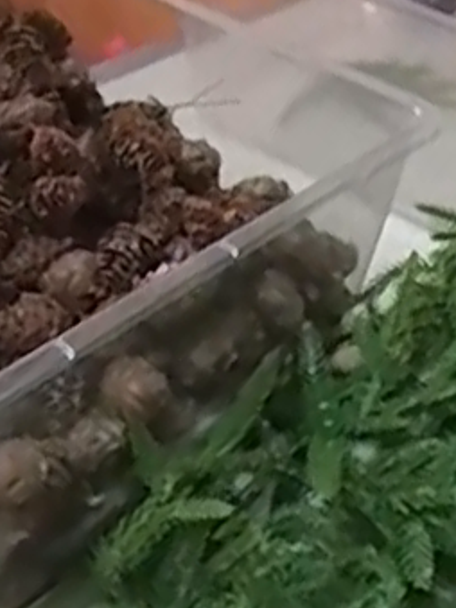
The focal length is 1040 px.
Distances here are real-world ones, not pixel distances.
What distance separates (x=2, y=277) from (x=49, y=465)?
95 millimetres

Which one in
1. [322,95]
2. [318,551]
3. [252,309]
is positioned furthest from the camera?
[322,95]

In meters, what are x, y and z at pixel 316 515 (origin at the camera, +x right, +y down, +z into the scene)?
(0.035, 0.083, 0.426)

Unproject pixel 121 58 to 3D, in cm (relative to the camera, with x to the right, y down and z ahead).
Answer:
(-7.6, -17.5, 73.0)

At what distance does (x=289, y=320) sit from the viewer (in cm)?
46.9

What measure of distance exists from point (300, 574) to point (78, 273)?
14.8 cm

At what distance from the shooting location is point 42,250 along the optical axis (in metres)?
0.446

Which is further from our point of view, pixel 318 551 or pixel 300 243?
pixel 300 243

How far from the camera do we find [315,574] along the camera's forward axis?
1.375 feet

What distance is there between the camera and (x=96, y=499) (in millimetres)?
429

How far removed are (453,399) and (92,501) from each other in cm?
14.9

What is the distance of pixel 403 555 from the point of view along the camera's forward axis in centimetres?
38.1

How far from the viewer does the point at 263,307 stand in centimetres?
46.4

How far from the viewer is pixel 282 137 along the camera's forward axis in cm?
74.1

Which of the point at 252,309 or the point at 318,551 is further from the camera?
the point at 252,309

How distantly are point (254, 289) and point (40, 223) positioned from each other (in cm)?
9.8

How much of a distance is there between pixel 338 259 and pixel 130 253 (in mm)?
114

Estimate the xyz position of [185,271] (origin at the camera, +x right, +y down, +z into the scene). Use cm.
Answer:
(-1.5, -1.1, 35.9)

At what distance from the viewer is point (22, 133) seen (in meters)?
0.472

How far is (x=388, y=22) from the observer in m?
0.854

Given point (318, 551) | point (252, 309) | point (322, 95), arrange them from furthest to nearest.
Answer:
point (322, 95), point (252, 309), point (318, 551)

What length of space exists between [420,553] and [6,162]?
0.250m

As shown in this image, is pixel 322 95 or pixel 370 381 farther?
pixel 322 95
